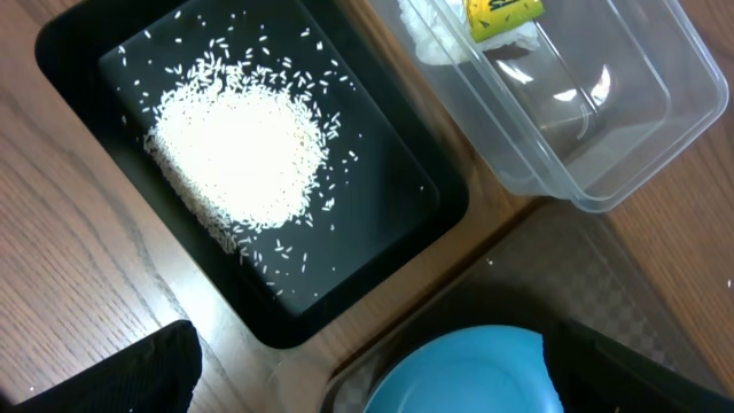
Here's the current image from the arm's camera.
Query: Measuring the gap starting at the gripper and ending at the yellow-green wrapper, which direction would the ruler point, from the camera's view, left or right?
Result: right
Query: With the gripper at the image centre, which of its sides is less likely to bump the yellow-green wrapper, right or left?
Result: left
